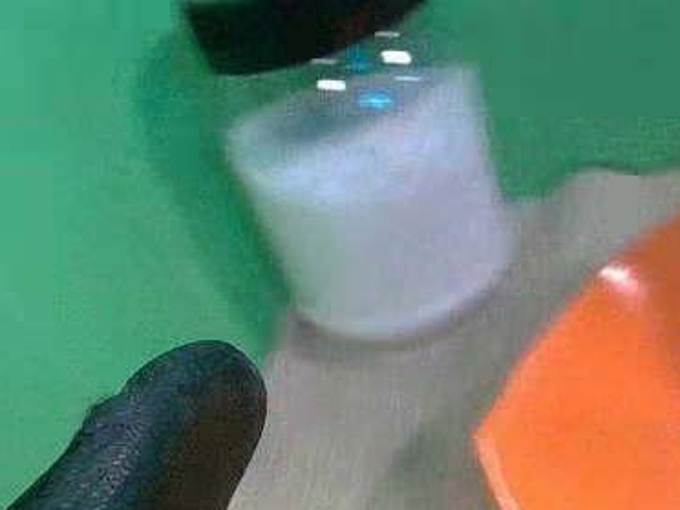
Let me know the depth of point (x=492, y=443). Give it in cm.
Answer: From the look of it, point (x=492, y=443) is 20.7 centimetres from the camera.
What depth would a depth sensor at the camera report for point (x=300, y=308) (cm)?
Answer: The distance from the camera to point (x=300, y=308) comes out to 34.9 centimetres.
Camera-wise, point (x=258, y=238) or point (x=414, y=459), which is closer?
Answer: Weighing point (x=258, y=238) against point (x=414, y=459) for camera distance, the nearer is point (x=414, y=459).
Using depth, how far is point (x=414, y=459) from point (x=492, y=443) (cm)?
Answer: Point (x=492, y=443) lies at a distance from point (x=414, y=459) of about 7.7 centimetres.
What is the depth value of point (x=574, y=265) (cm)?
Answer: From the lens, point (x=574, y=265) is about 33.6 centimetres away.
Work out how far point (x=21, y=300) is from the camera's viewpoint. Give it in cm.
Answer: In this image, the depth of point (x=21, y=300) is roughly 23.0 centimetres.
